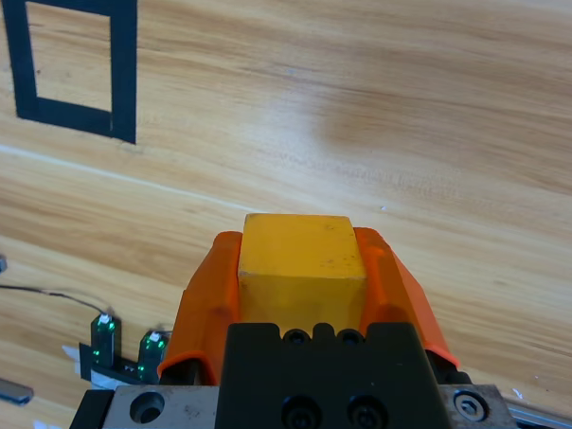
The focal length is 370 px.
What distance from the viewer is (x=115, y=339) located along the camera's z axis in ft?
1.167

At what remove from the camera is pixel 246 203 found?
278 mm

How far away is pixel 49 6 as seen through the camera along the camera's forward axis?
0.813ft

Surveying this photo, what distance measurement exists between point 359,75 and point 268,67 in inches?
2.25

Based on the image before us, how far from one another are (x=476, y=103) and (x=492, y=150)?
0.031 meters

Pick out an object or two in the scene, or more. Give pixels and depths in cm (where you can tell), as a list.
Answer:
- tape square (73, 54): 25.8 cm
- yellow cube (300, 267): 11.9 cm
- thin cable (12, 287)

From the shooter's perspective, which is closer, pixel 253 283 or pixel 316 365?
pixel 316 365

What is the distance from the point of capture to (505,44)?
20.8cm

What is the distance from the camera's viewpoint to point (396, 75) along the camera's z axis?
0.225 metres

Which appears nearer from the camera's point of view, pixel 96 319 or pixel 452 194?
pixel 452 194

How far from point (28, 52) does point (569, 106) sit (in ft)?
1.166

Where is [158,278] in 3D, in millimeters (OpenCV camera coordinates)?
(-113, 57, 325)

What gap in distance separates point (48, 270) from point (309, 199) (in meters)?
0.264

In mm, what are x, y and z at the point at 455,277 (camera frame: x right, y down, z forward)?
(123, 46, 270)

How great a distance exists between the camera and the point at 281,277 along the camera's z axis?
0.381 ft

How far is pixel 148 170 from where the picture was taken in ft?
0.931

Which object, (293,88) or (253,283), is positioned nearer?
(253,283)

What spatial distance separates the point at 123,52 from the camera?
0.251 m
